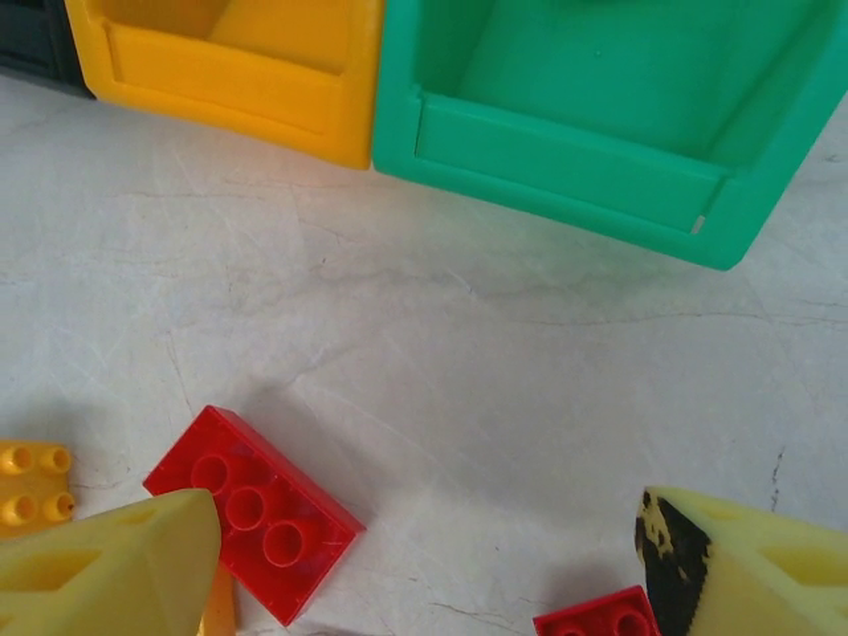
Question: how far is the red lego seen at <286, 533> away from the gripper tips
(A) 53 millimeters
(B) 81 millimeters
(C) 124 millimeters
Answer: (B) 81 millimeters

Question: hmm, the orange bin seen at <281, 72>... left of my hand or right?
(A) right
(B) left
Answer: (B) left

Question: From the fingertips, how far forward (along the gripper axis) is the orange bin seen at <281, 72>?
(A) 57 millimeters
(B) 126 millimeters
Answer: (B) 126 millimeters

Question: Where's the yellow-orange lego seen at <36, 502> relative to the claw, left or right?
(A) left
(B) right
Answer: (A) left

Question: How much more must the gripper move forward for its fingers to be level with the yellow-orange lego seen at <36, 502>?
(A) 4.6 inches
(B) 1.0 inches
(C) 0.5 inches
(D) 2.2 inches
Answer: (D) 2.2 inches

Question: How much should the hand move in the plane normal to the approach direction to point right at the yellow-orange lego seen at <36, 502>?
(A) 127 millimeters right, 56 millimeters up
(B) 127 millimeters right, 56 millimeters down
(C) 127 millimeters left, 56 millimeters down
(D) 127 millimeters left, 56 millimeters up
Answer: (C) 127 millimeters left, 56 millimeters down

